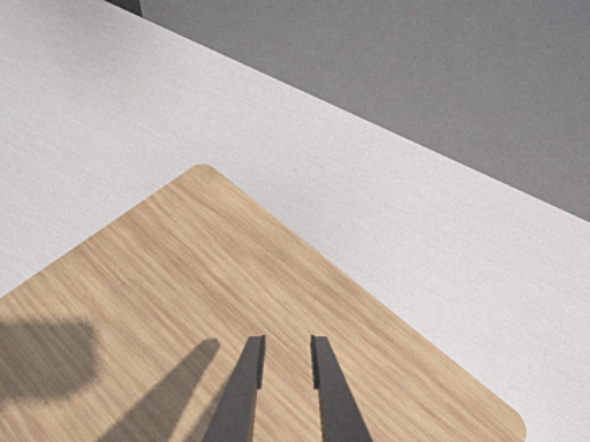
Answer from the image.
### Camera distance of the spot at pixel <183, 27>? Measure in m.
approx. 1.57 m

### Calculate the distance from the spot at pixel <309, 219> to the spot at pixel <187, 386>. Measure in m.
approx. 0.13 m

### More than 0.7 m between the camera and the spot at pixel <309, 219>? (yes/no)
no

